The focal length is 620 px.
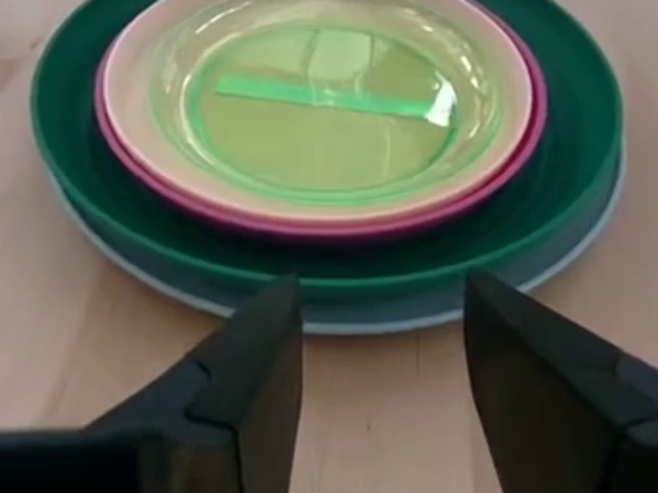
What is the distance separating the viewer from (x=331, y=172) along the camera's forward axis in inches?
10.00

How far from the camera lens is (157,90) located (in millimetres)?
266

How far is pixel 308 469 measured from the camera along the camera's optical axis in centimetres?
19.4

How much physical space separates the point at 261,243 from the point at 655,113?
219mm

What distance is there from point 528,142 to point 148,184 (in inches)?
5.74

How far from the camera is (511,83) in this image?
0.865 feet

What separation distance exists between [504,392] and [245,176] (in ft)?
0.559

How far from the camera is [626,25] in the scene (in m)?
0.369

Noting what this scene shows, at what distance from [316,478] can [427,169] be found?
12.4cm

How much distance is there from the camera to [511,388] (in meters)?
0.084

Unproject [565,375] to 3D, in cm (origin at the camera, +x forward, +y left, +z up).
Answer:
(7.1, -2.6, -1.4)

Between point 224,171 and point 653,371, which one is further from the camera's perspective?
point 224,171

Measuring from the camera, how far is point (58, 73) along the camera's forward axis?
0.859 ft

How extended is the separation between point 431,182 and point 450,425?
0.290ft

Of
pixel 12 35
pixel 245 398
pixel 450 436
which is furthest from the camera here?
pixel 12 35

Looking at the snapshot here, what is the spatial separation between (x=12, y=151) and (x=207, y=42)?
10.3 cm

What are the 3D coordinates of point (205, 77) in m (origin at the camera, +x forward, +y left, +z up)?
(0.282, 0.056, 0.077)

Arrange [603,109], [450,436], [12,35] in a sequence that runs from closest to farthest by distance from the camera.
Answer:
[450,436] < [603,109] < [12,35]

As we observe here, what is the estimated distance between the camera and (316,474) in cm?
19.3

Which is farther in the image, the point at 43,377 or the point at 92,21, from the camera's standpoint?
the point at 92,21

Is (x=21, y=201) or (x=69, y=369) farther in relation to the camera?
(x=21, y=201)

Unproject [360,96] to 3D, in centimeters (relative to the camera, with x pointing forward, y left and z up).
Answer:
(28.4, -1.4, 6.9)

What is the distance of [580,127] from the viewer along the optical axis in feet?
0.854
